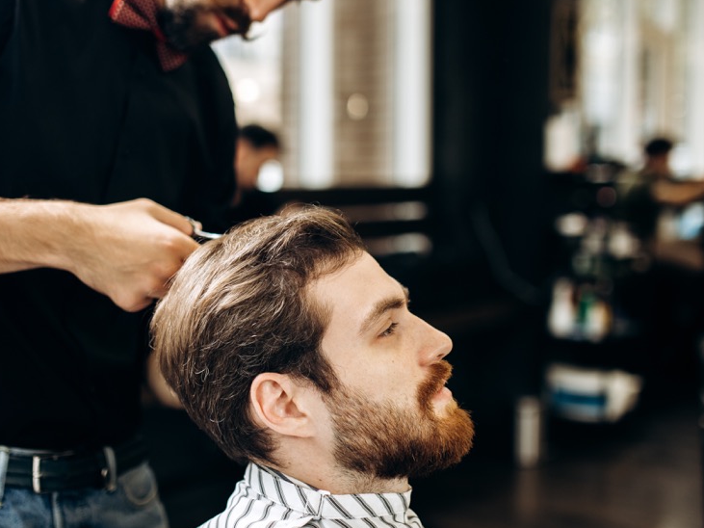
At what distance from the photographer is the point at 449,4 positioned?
4.70m

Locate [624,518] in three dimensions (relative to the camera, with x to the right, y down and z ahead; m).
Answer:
(1.09, 1.02, 3.83)

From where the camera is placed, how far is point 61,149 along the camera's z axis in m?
1.17

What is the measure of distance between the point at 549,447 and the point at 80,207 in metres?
4.14

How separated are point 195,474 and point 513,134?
7.71ft

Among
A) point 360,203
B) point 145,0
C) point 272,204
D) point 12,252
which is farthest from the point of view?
point 360,203

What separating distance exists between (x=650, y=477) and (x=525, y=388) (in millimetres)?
707

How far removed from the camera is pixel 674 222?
6969 mm

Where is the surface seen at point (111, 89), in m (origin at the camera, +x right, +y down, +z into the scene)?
(-0.32, -0.23, 1.23)

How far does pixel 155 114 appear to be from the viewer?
1.27 metres

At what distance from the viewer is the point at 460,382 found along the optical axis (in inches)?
175

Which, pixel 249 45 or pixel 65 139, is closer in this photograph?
pixel 65 139

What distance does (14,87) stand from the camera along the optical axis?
1134mm

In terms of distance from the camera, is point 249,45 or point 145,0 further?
point 249,45

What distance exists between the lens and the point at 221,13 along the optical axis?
4.14ft

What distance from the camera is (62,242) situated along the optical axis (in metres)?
1.04

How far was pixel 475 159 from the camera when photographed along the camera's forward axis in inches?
192

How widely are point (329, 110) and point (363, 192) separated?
65 cm

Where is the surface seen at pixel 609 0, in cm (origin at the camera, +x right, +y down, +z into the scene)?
(216, -221, 787)

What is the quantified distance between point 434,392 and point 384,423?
0.08 meters

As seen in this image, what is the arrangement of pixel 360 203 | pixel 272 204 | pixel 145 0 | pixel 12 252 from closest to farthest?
1. pixel 12 252
2. pixel 145 0
3. pixel 272 204
4. pixel 360 203

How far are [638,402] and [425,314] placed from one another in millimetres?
1958

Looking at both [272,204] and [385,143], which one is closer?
[272,204]
